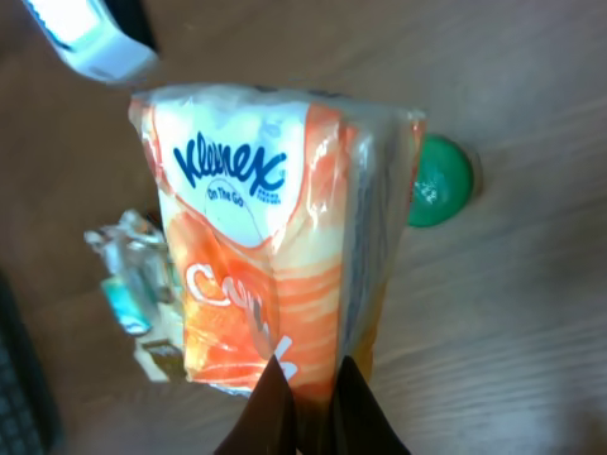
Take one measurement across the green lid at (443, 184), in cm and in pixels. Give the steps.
True span: about 5.6 cm
Edges: (435, 224), (453, 143)
Span in the image = sqrt((453 - 435)^2 + (224 - 143)^2) = 83 px
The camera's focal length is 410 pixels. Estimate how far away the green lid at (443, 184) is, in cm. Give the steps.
Distance from the camera = focal length * true span / span in the image = 410 * 5.6 / 83 = 27.7 cm
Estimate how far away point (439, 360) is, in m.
0.387
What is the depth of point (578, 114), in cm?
30.6
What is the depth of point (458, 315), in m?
0.372
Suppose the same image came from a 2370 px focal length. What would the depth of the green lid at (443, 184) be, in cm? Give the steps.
Distance from the camera = focal length * true span / span in the image = 2370 * 5.6 / 83 = 159.9 cm
